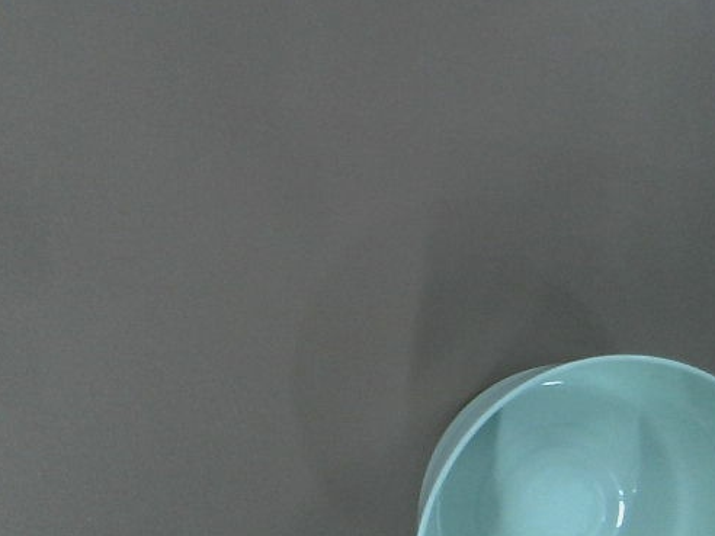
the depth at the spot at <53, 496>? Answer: 217 mm
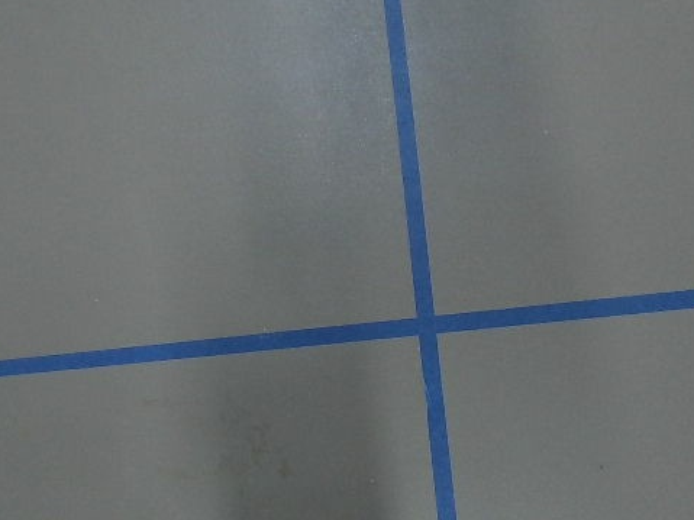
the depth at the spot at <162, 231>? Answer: 402 mm
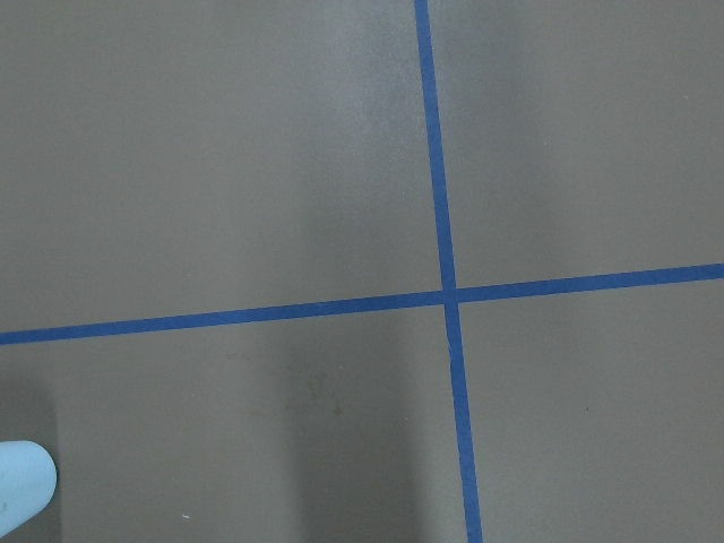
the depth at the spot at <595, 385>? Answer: 354 mm
